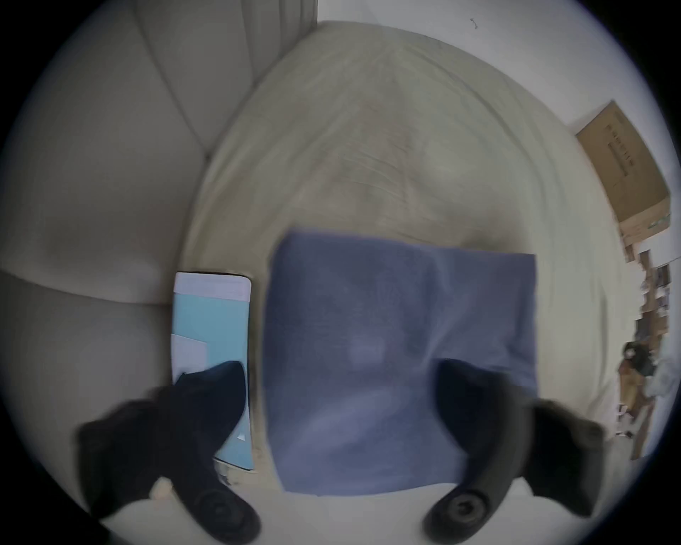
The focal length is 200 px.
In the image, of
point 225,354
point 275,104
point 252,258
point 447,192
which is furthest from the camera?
point 275,104

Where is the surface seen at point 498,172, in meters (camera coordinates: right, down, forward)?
(0.194, -0.124, 0.177)

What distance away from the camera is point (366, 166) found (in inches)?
6.49

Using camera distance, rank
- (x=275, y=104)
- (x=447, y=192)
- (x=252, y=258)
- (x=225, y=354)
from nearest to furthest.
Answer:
(x=225, y=354)
(x=252, y=258)
(x=447, y=192)
(x=275, y=104)

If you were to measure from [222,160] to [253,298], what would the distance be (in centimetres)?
15.0

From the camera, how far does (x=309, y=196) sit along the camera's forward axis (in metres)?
0.157

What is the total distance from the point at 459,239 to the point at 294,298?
0.143 meters

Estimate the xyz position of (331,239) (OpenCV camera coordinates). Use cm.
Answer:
(-0.7, -2.4, 14.3)

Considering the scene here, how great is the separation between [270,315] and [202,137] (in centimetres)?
19.6

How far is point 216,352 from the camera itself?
0.400 ft

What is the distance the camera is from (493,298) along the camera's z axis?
14.2cm

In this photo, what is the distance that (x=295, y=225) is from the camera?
0.151m

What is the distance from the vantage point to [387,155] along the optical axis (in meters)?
0.169

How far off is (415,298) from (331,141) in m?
0.164

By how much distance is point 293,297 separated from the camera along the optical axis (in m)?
0.134

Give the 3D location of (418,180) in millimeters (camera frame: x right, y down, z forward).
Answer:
(71, -86, 164)

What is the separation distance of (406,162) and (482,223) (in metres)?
0.094

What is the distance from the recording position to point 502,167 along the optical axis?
18.0cm

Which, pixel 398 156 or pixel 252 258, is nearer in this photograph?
pixel 252 258

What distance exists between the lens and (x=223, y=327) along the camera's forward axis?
125 millimetres

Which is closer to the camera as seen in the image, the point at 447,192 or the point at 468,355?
the point at 468,355

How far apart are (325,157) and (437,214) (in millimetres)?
113

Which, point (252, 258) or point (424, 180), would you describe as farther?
point (424, 180)
